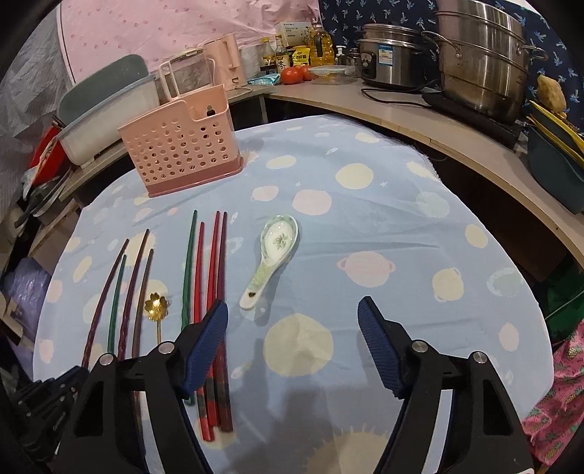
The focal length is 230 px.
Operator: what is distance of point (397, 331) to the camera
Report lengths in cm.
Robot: 8.1 cm or so.
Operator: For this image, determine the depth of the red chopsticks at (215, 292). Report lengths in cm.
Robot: Its depth is about 19.8 cm.
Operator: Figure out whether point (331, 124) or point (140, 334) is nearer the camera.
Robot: Point (140, 334), I think.
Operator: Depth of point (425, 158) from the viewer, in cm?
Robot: Approximately 35.1 cm.
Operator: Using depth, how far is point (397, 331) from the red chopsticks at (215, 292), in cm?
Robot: Just about 16.4 cm.
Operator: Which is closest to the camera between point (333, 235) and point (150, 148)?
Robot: point (333, 235)
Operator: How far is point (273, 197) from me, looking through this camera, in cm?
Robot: Estimated at 28.5 cm.
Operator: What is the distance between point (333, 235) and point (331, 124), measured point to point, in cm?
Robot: Roughly 34.8 cm in a straight line.
